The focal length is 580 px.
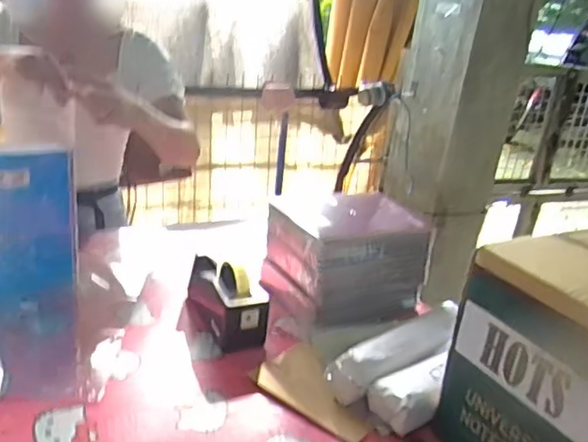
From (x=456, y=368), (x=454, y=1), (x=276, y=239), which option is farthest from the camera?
(x=454, y=1)

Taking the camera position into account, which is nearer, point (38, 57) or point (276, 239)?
point (38, 57)

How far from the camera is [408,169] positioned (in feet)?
7.598

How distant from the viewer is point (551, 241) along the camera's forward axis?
0.873m

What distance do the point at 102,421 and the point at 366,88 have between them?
172.8 centimetres

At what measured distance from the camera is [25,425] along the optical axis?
0.753m

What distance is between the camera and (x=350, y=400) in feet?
2.769

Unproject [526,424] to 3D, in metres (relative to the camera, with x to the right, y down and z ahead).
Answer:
(0.271, 0.237, 0.681)

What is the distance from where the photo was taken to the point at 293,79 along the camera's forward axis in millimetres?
2115

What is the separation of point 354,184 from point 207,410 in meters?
1.914

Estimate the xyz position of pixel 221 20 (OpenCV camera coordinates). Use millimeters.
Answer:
(-245, -681, 1986)

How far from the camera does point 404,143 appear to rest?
2.315 meters

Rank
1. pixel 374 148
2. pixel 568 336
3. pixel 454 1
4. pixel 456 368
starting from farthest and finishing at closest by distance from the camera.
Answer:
pixel 374 148, pixel 454 1, pixel 456 368, pixel 568 336

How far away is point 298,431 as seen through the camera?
0.799m

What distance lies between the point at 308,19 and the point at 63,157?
1.347 metres

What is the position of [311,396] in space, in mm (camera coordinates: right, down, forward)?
(26, 265, 882)

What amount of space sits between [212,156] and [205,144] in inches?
1.91

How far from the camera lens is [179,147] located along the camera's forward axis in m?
1.282

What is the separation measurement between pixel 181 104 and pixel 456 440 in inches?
36.22

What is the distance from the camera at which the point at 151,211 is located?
2054mm

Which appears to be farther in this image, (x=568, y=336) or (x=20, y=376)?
(x=20, y=376)

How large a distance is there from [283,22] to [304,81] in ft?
0.708

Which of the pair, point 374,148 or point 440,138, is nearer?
point 440,138
